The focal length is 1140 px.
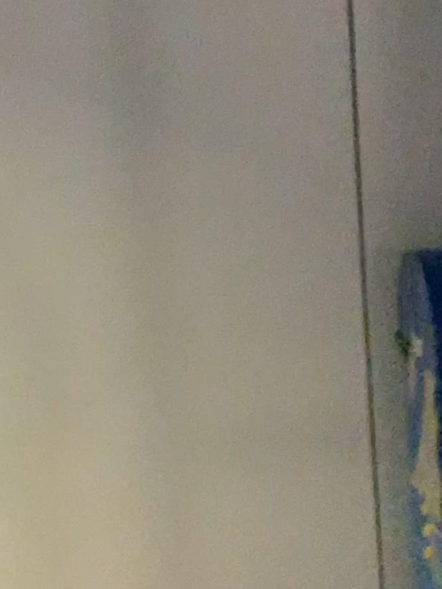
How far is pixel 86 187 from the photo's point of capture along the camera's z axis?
104 inches

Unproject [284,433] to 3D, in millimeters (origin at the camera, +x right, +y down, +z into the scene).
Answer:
(151, 333, 2774)

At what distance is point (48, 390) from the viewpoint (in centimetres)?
275

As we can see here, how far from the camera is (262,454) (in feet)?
9.13

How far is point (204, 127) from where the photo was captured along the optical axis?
2.61 metres

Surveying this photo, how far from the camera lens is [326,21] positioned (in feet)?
8.39

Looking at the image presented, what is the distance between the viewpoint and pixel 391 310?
2616 mm

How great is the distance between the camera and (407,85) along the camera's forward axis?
259 centimetres

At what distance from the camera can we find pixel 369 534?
283cm

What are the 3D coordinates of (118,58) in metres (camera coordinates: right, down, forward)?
(-0.24, -0.54, 2.58)

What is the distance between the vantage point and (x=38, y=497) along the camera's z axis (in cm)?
280

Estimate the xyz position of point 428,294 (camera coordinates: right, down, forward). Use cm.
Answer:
(42, 0, 233)
